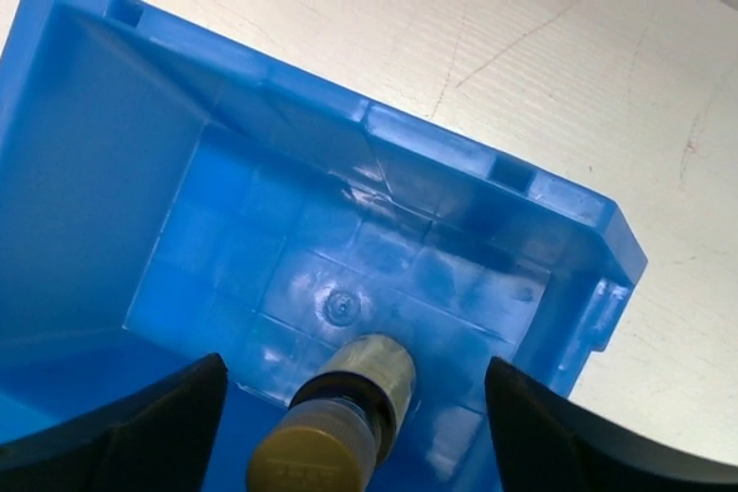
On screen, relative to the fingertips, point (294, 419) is lower.
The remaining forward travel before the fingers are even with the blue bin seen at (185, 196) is 5 inches.
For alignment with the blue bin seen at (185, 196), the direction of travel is left.
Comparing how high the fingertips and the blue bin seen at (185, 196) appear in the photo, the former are lower.
